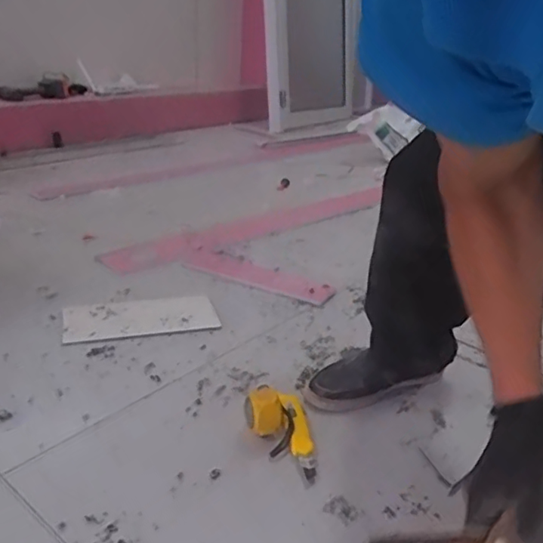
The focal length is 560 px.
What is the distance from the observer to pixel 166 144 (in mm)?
1863

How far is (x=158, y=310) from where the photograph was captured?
3.419 ft

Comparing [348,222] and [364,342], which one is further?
[348,222]

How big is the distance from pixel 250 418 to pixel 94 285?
0.511 m

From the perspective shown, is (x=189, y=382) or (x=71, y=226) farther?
(x=71, y=226)

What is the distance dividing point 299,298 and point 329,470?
45.6cm

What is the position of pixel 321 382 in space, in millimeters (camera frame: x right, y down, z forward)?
(74, 165, 836)

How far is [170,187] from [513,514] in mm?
1355

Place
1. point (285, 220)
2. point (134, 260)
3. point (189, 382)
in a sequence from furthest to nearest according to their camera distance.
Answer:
point (285, 220), point (134, 260), point (189, 382)

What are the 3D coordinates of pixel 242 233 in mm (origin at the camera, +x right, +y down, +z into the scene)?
(-72, -93, 1385)

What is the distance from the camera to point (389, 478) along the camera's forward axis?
0.720m

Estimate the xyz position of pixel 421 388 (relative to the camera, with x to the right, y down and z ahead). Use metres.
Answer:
(0.236, 0.185, 0.889)

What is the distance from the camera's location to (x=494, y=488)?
480 millimetres

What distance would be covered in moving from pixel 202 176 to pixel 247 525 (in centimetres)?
126.1

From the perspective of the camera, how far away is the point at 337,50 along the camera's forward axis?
95.59 inches

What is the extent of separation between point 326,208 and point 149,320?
76.5 centimetres

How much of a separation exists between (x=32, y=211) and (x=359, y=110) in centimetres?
190.5

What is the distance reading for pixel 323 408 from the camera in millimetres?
830

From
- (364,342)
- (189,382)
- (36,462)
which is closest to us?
(36,462)

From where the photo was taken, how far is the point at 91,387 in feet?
2.723

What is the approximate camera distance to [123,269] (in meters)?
1.170

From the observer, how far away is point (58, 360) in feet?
2.900
